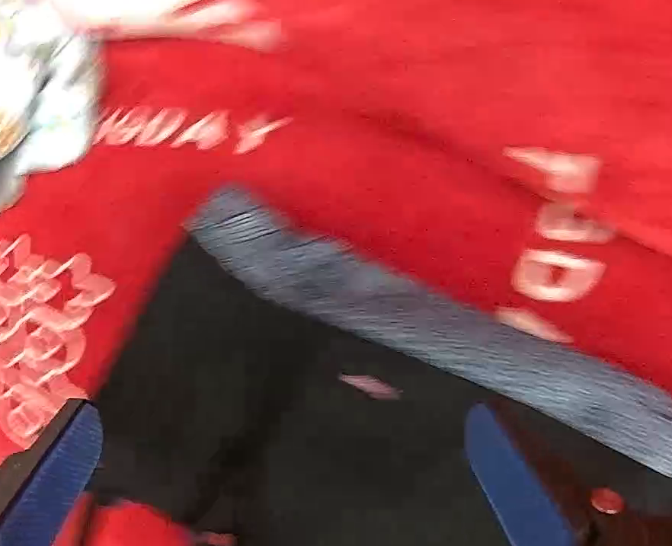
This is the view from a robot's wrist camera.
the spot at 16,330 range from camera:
0.335 m
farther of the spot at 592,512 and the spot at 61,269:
the spot at 61,269
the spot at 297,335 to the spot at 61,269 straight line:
0.216 m
